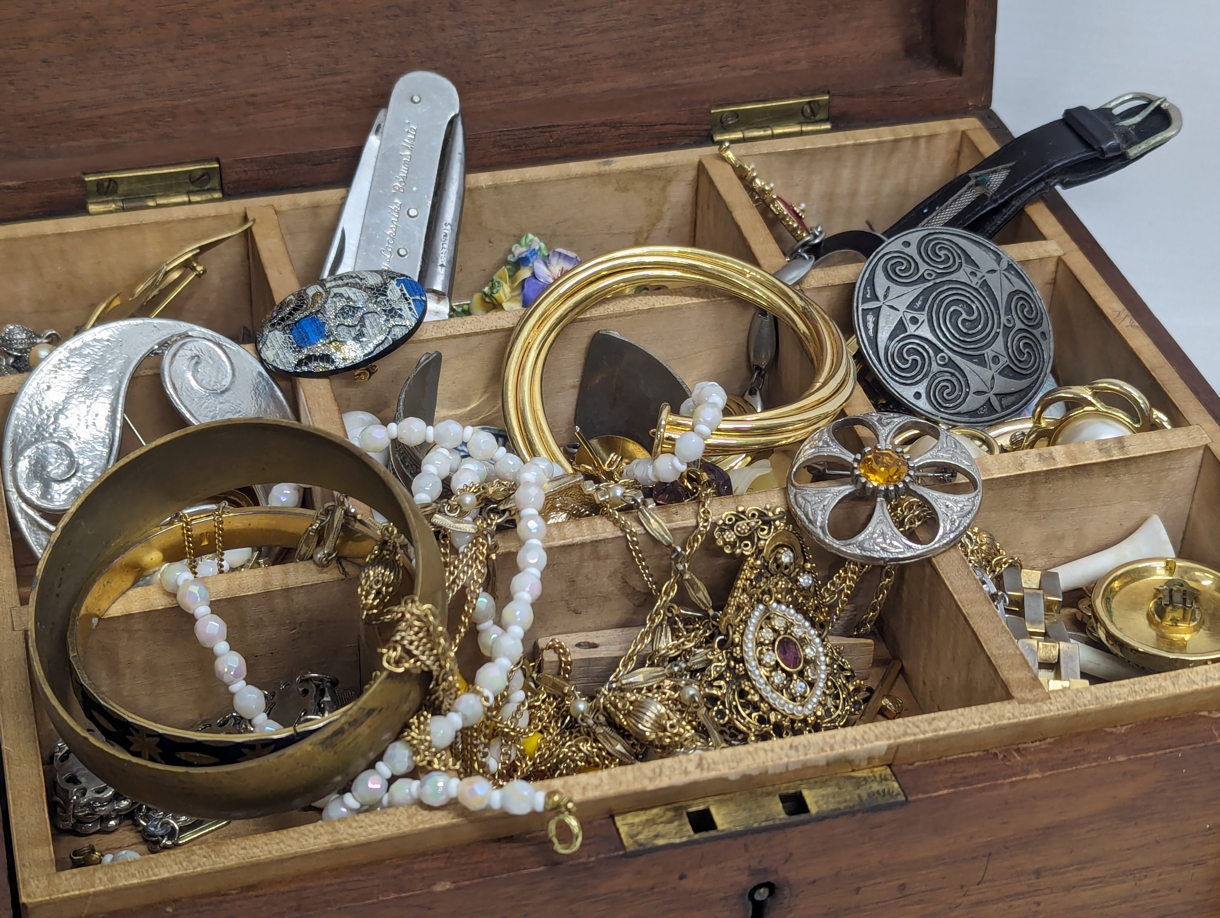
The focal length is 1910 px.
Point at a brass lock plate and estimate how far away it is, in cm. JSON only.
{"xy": [760, 809], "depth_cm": 33.8}
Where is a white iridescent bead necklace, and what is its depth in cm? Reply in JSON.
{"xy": [491, 634], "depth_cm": 36.3}
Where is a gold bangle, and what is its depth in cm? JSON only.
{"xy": [161, 499], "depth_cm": 36.8}
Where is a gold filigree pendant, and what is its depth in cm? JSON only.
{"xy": [776, 644], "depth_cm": 37.9}
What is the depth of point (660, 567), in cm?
38.7
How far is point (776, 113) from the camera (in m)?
0.489
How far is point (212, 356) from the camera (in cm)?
41.4
